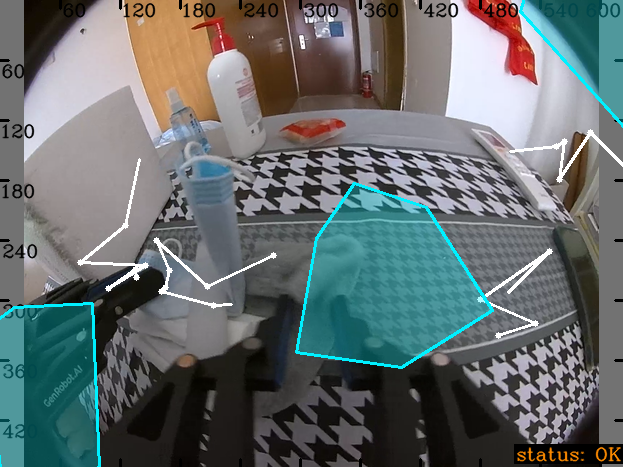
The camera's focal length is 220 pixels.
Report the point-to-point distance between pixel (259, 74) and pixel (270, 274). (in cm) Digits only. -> 207.4
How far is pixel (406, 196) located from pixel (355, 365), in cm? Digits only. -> 16.0
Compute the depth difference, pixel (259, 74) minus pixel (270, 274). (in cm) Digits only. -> 134.1
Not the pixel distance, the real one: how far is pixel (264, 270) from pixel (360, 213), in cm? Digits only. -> 9.0
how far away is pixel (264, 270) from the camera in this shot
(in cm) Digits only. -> 13.7
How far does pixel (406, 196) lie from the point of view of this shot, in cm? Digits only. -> 18.4
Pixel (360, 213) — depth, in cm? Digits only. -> 17.6
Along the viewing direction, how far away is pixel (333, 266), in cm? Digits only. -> 12.3
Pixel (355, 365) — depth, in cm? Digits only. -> 7.0
